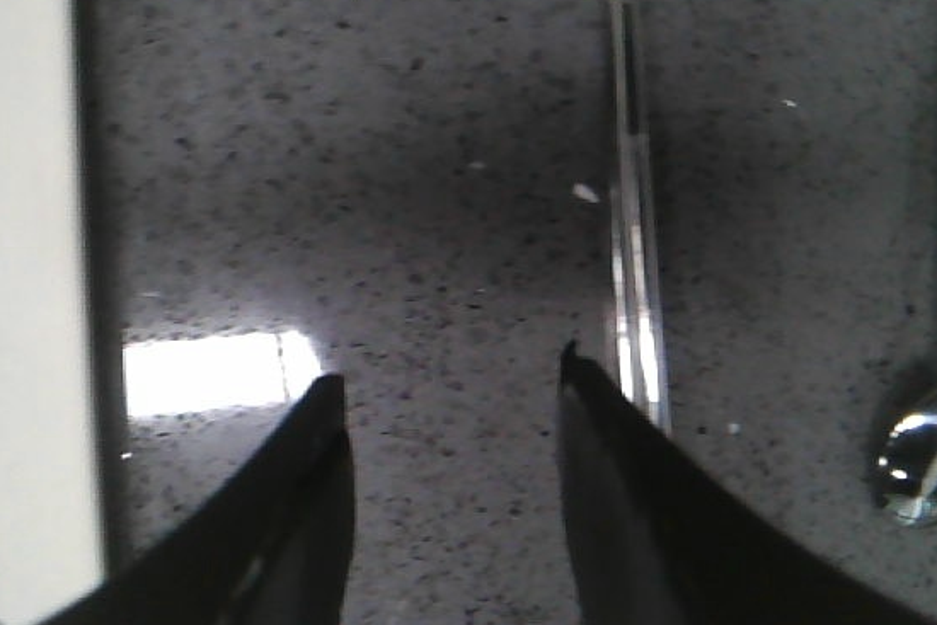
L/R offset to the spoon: 13.4 cm to the right
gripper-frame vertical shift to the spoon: 8.3 cm down
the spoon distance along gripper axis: 9.8 cm
